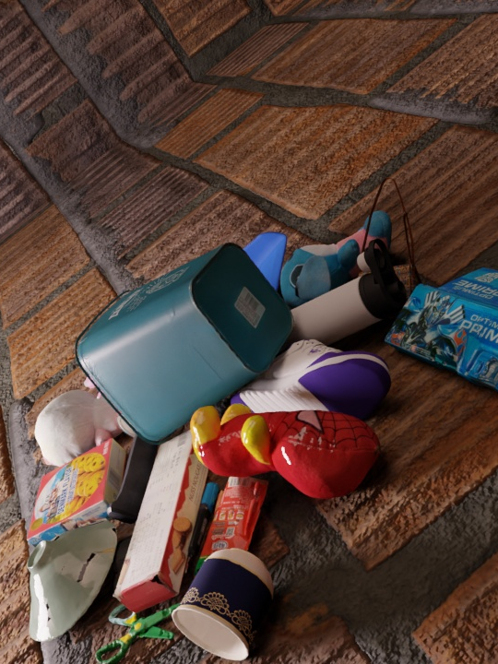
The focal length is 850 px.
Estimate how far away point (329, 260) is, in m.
1.24
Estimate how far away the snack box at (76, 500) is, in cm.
126.9
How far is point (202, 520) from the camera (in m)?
1.04
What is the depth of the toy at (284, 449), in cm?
97.1
